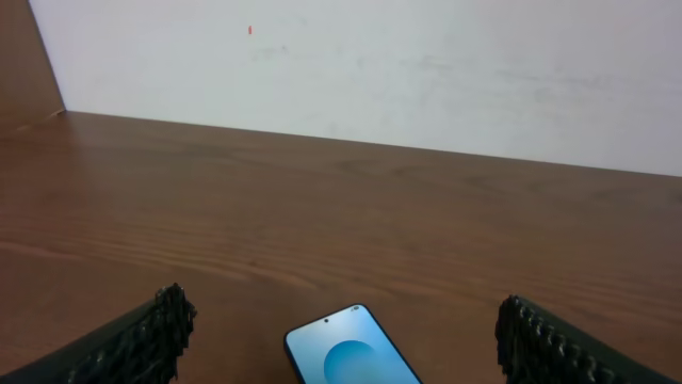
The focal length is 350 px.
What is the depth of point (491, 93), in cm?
56.2
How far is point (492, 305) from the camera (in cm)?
32.0
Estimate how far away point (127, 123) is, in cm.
60.6
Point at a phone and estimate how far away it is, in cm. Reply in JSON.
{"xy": [342, 351], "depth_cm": 25.8}
